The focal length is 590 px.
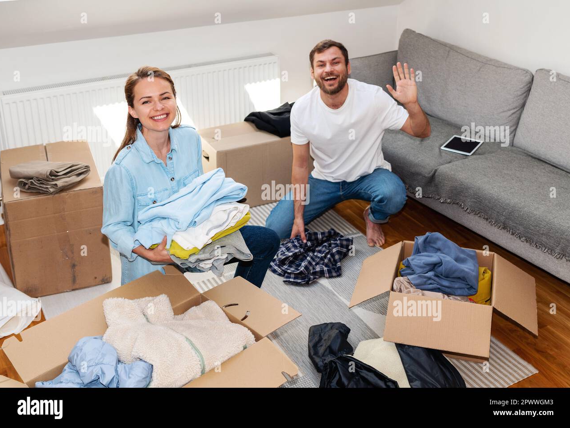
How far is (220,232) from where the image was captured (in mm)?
1795

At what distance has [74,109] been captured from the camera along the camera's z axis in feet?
10.3

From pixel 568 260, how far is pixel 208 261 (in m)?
1.50

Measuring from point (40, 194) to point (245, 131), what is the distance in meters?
1.27

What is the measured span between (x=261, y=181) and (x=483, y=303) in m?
1.47

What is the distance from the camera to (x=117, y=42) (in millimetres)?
3192

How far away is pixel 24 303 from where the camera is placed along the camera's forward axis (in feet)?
8.03

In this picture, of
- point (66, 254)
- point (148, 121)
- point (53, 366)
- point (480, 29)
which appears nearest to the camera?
point (53, 366)

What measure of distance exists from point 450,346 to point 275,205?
159 cm

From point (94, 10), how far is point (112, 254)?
119cm

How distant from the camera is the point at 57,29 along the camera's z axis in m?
2.90

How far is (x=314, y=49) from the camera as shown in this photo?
8.89 feet

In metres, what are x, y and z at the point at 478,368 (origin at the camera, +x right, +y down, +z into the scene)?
(0.72, 0.57, 2.20)

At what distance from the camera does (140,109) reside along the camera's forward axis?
1.90 m

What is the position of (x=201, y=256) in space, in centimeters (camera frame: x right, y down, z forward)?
(-25, 13, 178)

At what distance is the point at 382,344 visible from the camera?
6.79 ft

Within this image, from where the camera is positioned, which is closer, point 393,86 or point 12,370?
point 12,370

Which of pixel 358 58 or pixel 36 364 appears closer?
pixel 36 364

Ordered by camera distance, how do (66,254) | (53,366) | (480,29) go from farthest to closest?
(480,29) → (66,254) → (53,366)

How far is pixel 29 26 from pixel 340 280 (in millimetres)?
1886

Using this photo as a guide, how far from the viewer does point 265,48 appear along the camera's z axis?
143 inches

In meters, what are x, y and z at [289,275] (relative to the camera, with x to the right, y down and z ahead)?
(0.02, 0.28, 2.69)

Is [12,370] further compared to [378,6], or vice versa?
[378,6]
